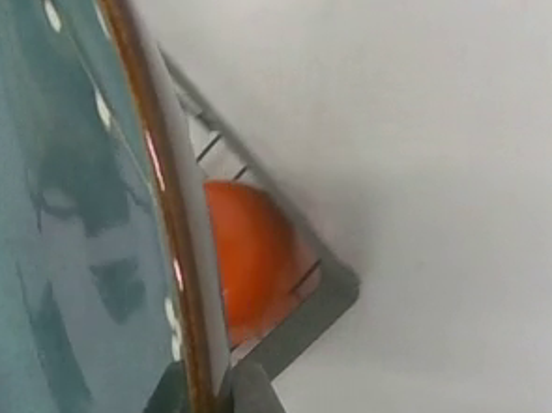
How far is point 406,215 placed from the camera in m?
0.458

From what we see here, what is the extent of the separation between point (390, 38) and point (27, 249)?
1.110ft

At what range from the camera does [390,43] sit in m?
0.501

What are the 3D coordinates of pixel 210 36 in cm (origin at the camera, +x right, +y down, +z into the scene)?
(-5.2, -13.2, 58.6)

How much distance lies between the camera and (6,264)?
0.239 metres

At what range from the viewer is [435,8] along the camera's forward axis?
49.2 centimetres

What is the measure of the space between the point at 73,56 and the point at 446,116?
331 millimetres

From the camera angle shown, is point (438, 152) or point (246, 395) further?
point (438, 152)

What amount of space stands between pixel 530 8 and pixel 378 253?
170 millimetres

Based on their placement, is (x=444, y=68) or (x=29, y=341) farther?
(x=444, y=68)

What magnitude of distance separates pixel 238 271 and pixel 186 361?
1.038ft

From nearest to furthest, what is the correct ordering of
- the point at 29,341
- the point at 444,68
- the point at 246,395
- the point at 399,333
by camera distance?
the point at 246,395 < the point at 29,341 < the point at 399,333 < the point at 444,68

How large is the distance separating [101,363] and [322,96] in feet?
1.133

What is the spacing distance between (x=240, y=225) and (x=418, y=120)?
0.433ft

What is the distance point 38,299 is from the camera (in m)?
0.228

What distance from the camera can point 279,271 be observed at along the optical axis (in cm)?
44.9

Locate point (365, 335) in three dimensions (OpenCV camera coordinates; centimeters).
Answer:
(5.5, 8.0, 44.7)

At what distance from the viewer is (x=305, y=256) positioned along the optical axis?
464mm

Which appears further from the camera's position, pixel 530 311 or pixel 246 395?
pixel 530 311

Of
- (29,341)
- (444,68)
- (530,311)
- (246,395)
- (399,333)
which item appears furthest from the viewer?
(444,68)

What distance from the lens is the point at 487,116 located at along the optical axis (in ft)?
1.484

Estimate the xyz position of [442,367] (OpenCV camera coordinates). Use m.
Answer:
(0.095, 0.093, 0.419)

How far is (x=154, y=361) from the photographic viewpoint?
174 millimetres
